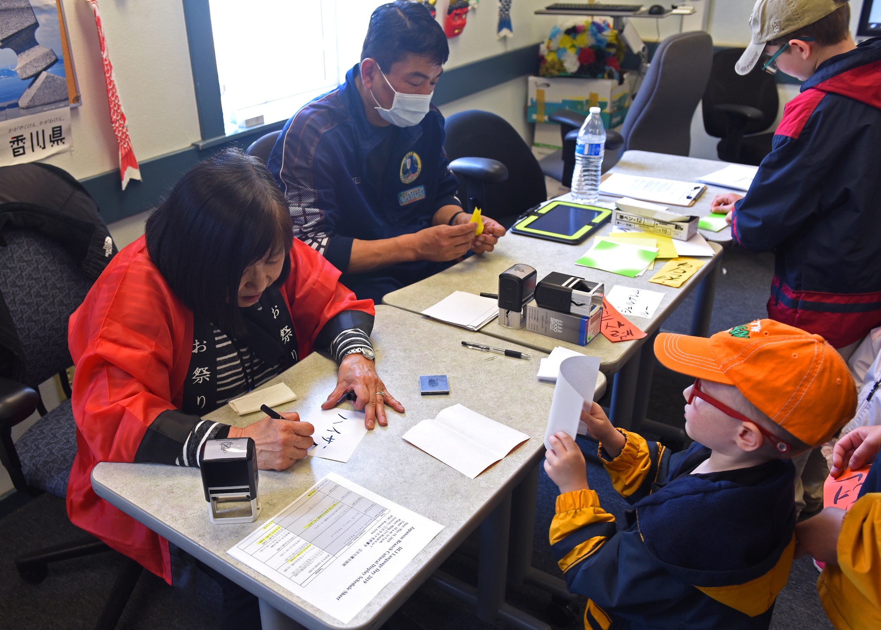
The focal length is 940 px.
Measured end to end, the paper with japanese writing at (336, 545) is approximately 0.28 metres.
From the camera's viewpoint, the closer of the cardboard box at (577, 98) and the tablet in green case is the tablet in green case.
The estimated length of the cardboard box at (577, 98) is 0.39 metres.
The paper with japanese writing at (336, 545) has a width of 0.19 metres.
